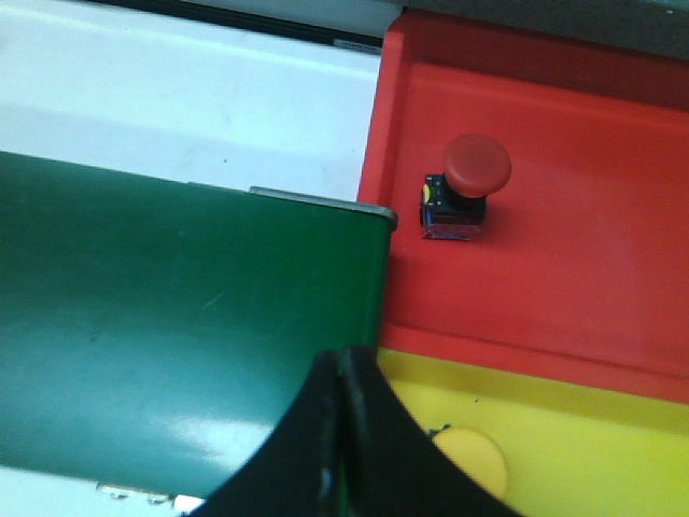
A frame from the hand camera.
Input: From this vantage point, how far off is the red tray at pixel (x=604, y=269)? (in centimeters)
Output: 35.5 cm.
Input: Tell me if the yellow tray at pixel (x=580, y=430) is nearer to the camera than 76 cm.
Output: Yes.
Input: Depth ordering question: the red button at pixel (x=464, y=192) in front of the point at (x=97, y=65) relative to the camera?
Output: Yes.
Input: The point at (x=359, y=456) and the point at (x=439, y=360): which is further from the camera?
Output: The point at (x=439, y=360).
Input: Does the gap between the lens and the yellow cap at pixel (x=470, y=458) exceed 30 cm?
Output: No.
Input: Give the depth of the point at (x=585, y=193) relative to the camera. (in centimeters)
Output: 37.9 cm.
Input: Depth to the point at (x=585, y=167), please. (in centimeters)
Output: 38.8 cm.
